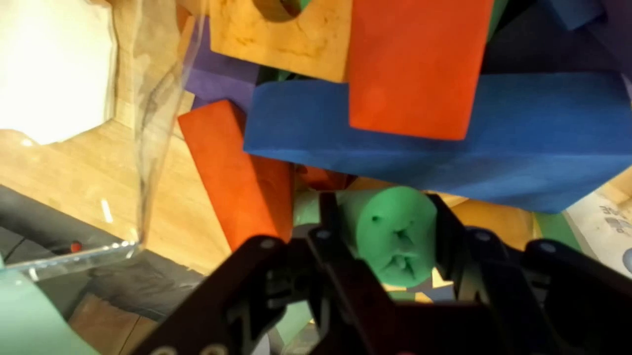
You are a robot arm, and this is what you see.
Is the orange-red block at pixel <417, 69> nearer than 6.4 cm to the camera or not?
Answer: no
Using depth, how far is the orange-red block at pixel <417, 69> from the green block at pixel <397, 231>? Tell me briefly.
Answer: Estimated: 6.7 cm.
Depth check: which is nearer the camera, the green block at pixel <397, 231> or pixel <80, 36>? Tell me briefly.
Answer: That's the green block at pixel <397, 231>.
Can you tell me whether pixel <331, 34> or pixel <457, 108> is closer to the camera? Tell me briefly.
Answer: Pixel <457, 108> is nearer the lens.
What depth does the camera see pixel <278, 85> at? Tell me briefly.
Answer: The camera is 16.1 cm from pixel <278, 85>.
What's the camera's distance to pixel <343, 230>? Tell me briefly.
Answer: Its depth is about 14.9 cm.
Depth of pixel <105, 75> minus depth of pixel <356, 145>? Tell me briefly.
Answer: Depth difference is 16.3 cm.
